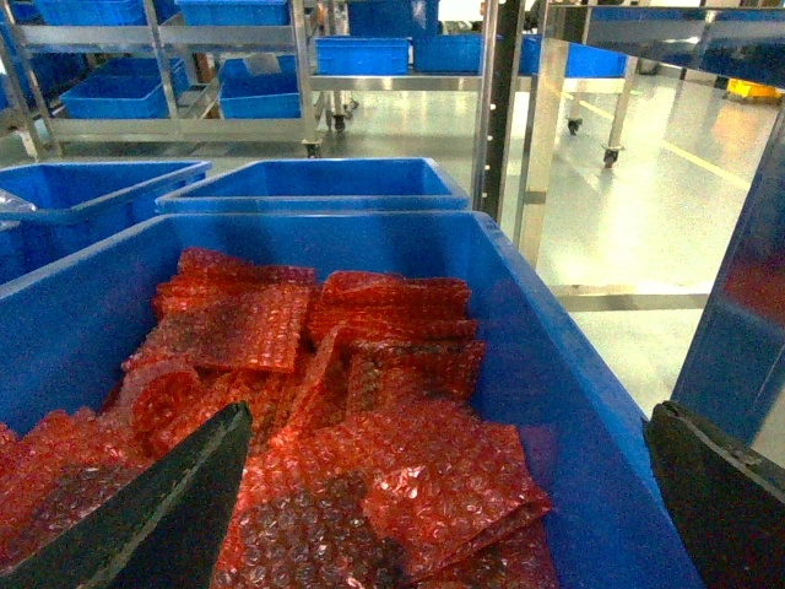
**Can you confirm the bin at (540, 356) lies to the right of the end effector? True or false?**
true

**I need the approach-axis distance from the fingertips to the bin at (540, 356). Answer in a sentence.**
The fingertips would draw level with the bin at (540, 356) after a forward move of 14 centimeters.

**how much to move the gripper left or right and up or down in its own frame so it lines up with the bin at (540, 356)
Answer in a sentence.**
It's 6 centimeters to the right and 9 centimeters down in the gripper's frame.

